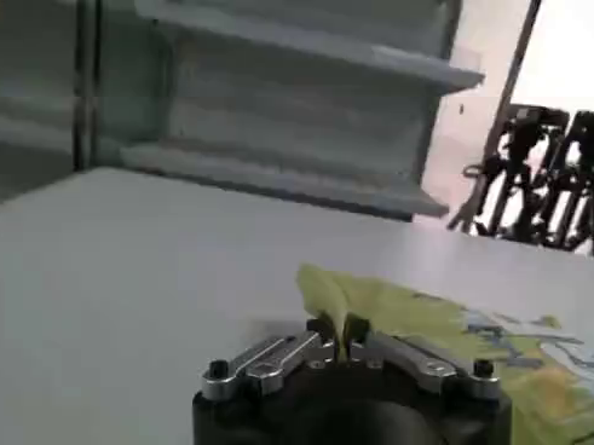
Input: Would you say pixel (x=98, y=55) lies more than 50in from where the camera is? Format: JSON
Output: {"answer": false}
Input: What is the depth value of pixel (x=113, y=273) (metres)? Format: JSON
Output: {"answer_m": 0.313}
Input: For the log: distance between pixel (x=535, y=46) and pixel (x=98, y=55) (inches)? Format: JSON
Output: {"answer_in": 62.0}
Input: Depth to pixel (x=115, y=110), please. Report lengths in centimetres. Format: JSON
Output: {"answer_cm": 101.2}
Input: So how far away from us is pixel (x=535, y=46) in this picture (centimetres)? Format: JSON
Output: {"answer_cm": 155.4}
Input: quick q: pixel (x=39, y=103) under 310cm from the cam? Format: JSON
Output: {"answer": true}
